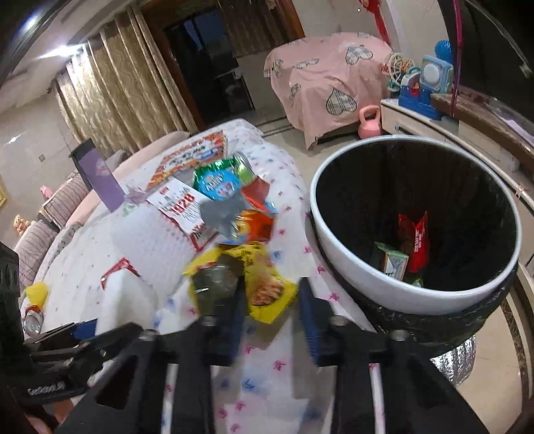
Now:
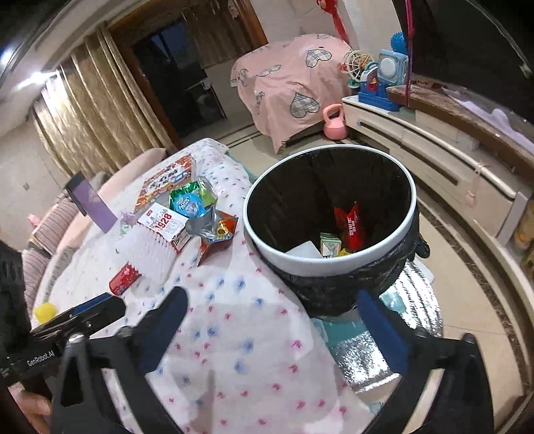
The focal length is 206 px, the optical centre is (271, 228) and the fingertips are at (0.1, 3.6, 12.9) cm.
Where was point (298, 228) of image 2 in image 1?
[354, 231]
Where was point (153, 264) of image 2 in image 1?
[159, 263]
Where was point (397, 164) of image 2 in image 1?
[489, 173]
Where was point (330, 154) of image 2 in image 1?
[407, 148]
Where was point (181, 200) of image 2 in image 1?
[210, 178]
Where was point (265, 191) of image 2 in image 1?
[330, 179]
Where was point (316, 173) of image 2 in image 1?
[388, 168]
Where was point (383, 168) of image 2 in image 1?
[468, 175]
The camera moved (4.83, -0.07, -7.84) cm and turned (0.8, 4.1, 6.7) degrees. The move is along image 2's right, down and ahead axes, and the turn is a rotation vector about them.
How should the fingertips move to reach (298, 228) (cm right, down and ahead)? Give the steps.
In image 1: (354, 231)
Lens distortion: too large to triangulate
Depth by eye ~ 34.2 cm
Right of the camera = (x - centre x) * depth / focal length = (298 - 271) * 34.2 / 206 = 4.5 cm
Down from the camera = (y - centre y) * depth / focal length = (228 - 228) * 34.2 / 206 = 0.0 cm
From the fingertips = (right, down, depth) - fingertips = (4.5, 0.0, 34.2) - (0.1, 3.6, 12.9) = (4.4, -3.6, 21.3) cm
Between the fingers? no
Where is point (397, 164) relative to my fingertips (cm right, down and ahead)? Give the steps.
In image 1: (489, 173)
Lens distortion: too large to triangulate
Depth by eye ~ 20.2 cm
Right of the camera ~ 15.1 cm
Down from the camera ~ -7.7 cm
From the fingertips = (right, down, depth) - fingertips = (15.1, -7.7, 20.2) - (0.1, 3.6, 12.9) = (15.0, -11.3, 7.3) cm
Between the fingers? no
